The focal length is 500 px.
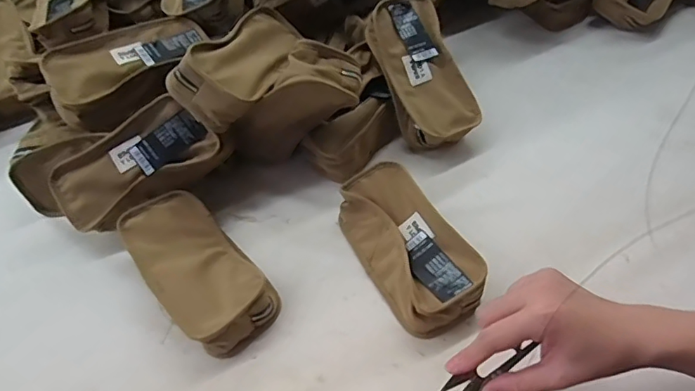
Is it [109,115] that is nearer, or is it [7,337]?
[7,337]

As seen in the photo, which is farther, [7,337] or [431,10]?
[431,10]

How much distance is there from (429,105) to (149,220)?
340 millimetres

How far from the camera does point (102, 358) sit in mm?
504

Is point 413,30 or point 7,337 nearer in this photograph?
point 7,337

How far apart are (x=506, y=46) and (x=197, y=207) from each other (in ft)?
1.677

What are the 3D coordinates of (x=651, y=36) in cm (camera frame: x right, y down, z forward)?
(46.6, -24.4, 73.0)

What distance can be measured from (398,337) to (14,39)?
71.8cm

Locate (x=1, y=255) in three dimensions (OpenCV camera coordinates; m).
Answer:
(-0.398, 0.069, 0.599)

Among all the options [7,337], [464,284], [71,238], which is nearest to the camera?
[464,284]

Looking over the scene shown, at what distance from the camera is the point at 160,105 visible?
53.5 cm

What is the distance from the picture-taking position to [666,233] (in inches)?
19.85

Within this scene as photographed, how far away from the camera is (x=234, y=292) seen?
0.488 metres

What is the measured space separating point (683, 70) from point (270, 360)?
2.151ft

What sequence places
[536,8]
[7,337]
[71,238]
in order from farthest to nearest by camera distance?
[536,8] > [71,238] > [7,337]

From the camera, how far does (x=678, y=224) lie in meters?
0.509

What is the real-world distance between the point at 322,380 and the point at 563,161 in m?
0.372

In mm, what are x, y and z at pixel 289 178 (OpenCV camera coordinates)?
(-71, -22, 625)

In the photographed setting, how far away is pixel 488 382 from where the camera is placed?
1.186ft

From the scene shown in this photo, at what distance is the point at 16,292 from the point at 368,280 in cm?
38.4

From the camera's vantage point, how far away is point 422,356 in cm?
45.7

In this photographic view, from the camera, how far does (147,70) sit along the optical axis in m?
0.599

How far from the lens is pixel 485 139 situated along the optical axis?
2.007 feet
